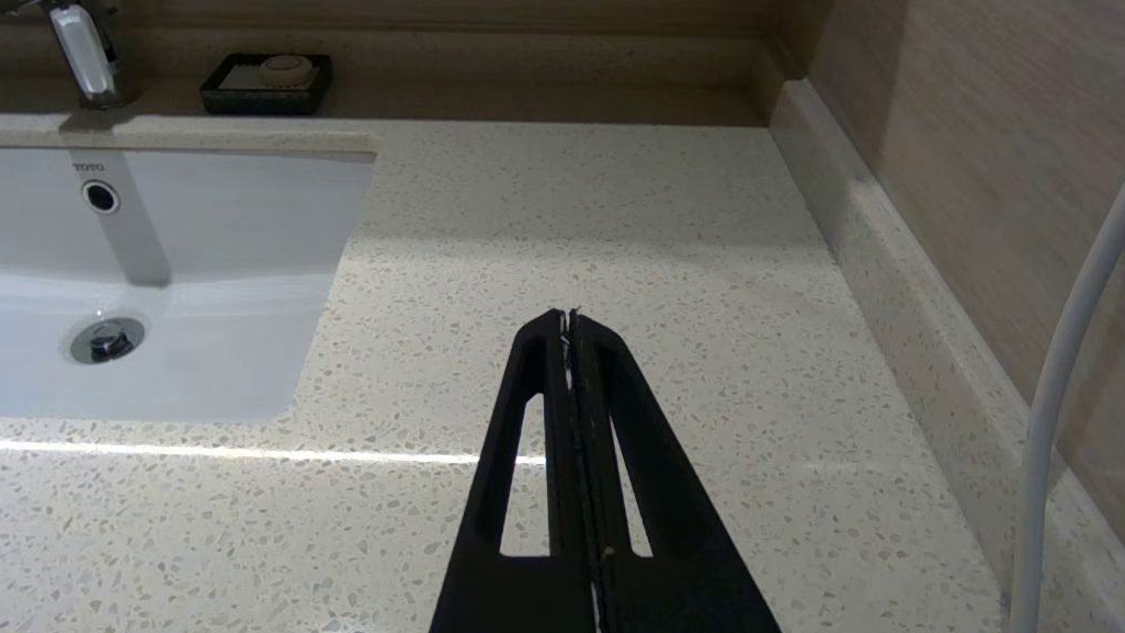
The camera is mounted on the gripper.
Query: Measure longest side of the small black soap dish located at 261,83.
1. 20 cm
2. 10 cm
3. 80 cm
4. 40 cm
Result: 2
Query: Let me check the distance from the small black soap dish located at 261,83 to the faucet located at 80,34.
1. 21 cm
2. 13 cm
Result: 2
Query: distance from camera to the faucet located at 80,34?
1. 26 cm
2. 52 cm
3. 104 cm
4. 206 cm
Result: 2
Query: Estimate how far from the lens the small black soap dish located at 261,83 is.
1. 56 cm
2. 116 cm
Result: 1
